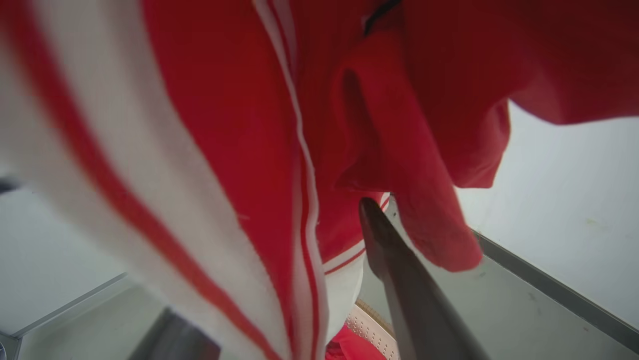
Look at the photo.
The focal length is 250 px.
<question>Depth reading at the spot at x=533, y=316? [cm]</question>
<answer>50.2 centimetres</answer>
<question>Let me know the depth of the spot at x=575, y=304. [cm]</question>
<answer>47.8 centimetres</answer>
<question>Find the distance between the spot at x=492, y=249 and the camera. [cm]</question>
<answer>60.3 centimetres</answer>
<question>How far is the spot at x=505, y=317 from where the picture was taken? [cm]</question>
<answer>51.3 centimetres</answer>
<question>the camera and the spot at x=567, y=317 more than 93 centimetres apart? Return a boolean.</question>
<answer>false</answer>
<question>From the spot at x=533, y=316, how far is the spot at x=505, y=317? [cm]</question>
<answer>5.9 centimetres</answer>
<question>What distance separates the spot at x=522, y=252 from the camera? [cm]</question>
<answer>54.0 centimetres</answer>
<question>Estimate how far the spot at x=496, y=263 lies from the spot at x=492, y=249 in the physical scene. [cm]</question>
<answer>4.0 centimetres</answer>
